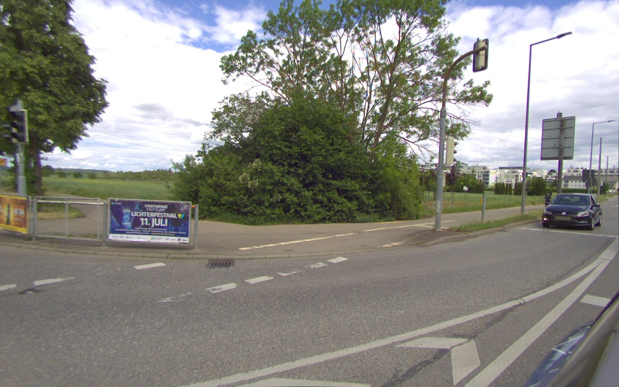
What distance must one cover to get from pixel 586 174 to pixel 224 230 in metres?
51.0

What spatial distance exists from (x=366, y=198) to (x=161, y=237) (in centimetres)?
1039

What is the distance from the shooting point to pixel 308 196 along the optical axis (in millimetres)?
13334

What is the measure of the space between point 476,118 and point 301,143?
979 cm

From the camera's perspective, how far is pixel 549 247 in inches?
332

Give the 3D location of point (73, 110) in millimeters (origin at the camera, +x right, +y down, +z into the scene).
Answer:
(-10248, -3358, 14139)

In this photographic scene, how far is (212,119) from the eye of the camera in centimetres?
1463

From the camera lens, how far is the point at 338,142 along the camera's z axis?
14032mm

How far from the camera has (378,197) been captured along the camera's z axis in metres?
16.1

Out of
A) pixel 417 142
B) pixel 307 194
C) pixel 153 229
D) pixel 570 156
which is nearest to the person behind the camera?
pixel 153 229

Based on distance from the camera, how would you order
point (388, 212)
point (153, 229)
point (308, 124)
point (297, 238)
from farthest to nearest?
1. point (388, 212)
2. point (308, 124)
3. point (297, 238)
4. point (153, 229)

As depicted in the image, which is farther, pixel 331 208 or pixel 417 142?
pixel 417 142

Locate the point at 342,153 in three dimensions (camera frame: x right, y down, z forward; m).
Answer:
(1.60, -1.51, 13.69)

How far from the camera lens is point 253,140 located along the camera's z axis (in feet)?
52.3

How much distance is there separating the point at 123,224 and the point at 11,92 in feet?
33.6

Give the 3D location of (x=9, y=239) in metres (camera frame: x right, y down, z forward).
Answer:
(-6.97, 1.11, 7.54)

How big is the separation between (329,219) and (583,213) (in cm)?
1008

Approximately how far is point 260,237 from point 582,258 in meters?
7.61

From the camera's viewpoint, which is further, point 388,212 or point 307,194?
point 388,212

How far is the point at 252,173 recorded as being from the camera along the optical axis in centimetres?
1330

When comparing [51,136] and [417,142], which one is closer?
[51,136]

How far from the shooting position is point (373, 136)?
19.7m

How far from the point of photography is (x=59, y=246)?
7.00 m
